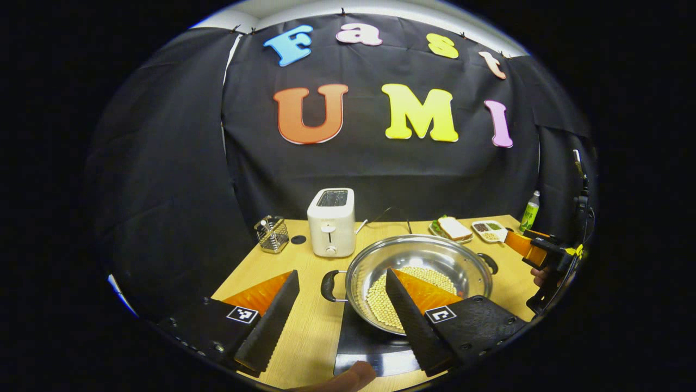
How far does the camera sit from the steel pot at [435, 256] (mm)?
322mm from the camera.
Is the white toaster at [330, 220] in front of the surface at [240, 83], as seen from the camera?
Yes
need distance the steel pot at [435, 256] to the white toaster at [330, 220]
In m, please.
Best guess: 0.262m.
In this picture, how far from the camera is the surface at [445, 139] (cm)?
63.8cm or so.
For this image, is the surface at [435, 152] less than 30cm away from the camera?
No
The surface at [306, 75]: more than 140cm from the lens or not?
No
